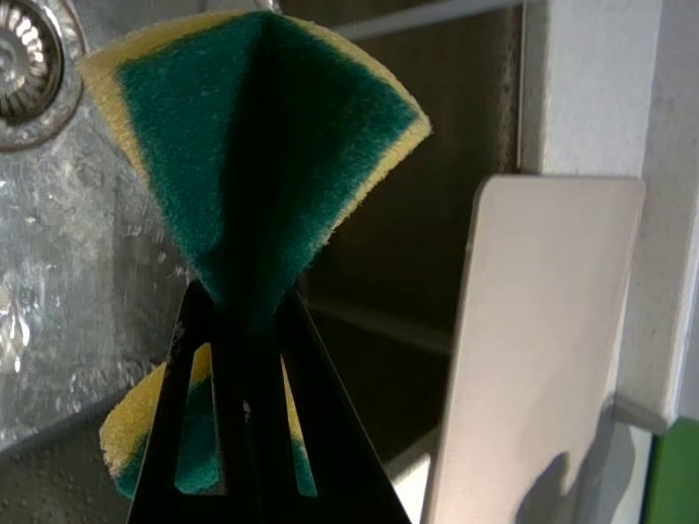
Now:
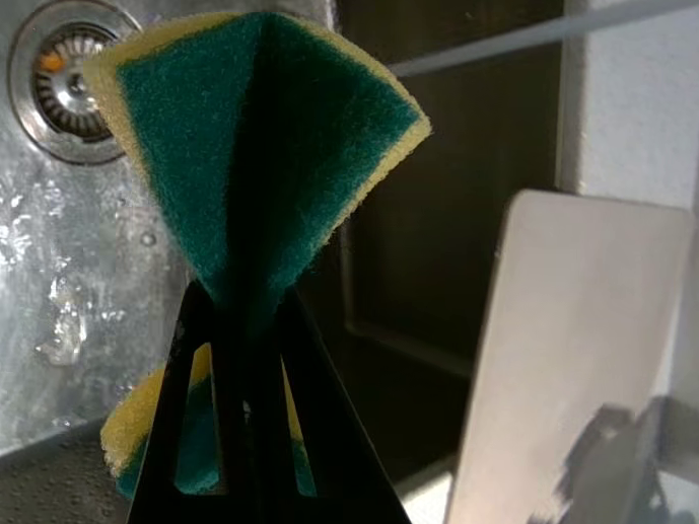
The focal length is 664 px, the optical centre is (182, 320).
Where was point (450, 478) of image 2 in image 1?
[430, 462]
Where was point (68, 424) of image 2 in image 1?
[16, 436]
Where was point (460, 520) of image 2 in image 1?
[442, 505]
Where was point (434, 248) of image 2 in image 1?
[391, 218]
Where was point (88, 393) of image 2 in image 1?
[37, 400]
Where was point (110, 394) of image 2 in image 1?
[60, 398]
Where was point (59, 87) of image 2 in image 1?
out of view
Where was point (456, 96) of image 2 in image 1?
[409, 57]
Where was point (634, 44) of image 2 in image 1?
out of view
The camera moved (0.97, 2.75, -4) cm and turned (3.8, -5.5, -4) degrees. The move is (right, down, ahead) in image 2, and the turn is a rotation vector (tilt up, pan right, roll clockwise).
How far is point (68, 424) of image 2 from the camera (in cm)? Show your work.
Match in image 1: (16, 436)
Lens distortion: small
Without the rotation = (16, 436) rotated by (-3.8, 5.5, 4) degrees = (71, 470)
Disparity in y = 470 - 424 = 46 px
Pixels from centre = 470 - 320 = 150 px
Depth = (focal length · move down - pixels from centre · move ahead) / disparity = (664 · 2.75 - 150 · (-4)) / 46 = (1826 - (-600)) / 46 = 2426 / 46 = 52.7 cm
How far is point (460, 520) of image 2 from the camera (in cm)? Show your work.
Match in image 1: (442, 505)
Lens distortion: small
Without the rotation = (442, 505) rotated by (-3.8, 5.5, 4) degrees = (509, 584)
Disparity in y = 584 - 520 = 64 px
Pixels from centre = 584 - 320 = 264 px
Depth = (focal length · move down - pixels from centre · move ahead) / disparity = (664 · 2.75 - 264 · (-4)) / 64 = (1826 - (-1056)) / 64 = 2882 / 64 = 45.0 cm
